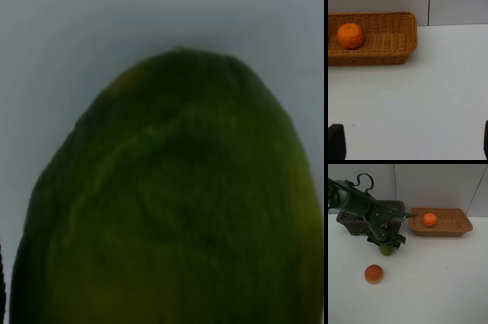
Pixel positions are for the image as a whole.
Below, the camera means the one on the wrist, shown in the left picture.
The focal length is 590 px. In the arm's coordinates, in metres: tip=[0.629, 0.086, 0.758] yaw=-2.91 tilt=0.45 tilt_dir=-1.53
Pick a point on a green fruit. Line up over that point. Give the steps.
Green fruit: at (175, 196)
Going straight down, the gripper lands at: (196, 237)
Offset right in the image: about -0.006 m
Offset up in the image: about 0.012 m
Image right, in the arm's axes = (cos(yaw), sin(yaw)) = (cos(-2.91), sin(-2.91)) = (-0.973, -0.230)
Image up, in the arm's axes = (-sin(yaw), cos(yaw)) = (0.230, -0.973)
Move = offset right * image right + offset up * image up = -0.006 * (-0.973, -0.230) + 0.012 * (0.230, -0.973) = (0.009, -0.010) m
New position = tip + move = (0.629, 0.086) + (0.009, -0.010) = (0.638, 0.076) m
Distance to move = sqrt(0.009^2 + (-0.010)^2) = 0.013 m
Already lined up (within 0.02 m)? 0.013 < 0.02, so yes
